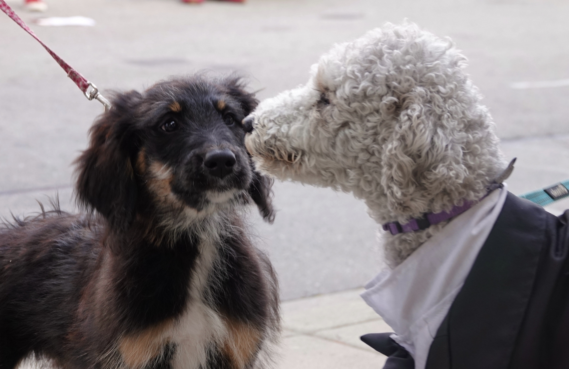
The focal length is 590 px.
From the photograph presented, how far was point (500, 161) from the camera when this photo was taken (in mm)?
2285

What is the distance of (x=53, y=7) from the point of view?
14258 millimetres

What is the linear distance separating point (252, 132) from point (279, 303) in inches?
47.2

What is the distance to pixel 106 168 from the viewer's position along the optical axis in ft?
9.03

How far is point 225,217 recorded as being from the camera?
3.00 m

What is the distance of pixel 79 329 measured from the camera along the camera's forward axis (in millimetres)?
2754

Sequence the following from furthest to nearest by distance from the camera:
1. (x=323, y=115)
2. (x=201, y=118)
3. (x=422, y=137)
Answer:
(x=201, y=118) → (x=323, y=115) → (x=422, y=137)

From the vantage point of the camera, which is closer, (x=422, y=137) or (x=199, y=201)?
(x=422, y=137)

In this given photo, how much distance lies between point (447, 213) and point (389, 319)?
0.49 meters

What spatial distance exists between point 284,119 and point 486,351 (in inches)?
45.9

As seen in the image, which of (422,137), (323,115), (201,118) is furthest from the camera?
(201,118)

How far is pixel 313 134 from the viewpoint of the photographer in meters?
2.38

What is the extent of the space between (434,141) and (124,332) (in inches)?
61.1

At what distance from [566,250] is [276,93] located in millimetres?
6397

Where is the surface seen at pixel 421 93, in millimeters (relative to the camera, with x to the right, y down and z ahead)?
(491, -324, 2123)

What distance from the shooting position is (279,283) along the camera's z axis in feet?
13.9

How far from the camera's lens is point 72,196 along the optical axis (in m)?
3.49

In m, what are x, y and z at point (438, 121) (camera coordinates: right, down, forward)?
(0.55, -0.22, 2.11)

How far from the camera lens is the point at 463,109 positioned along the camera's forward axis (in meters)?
2.15

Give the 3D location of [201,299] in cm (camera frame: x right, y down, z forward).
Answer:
(-39, 54, 276)

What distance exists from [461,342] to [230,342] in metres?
1.12
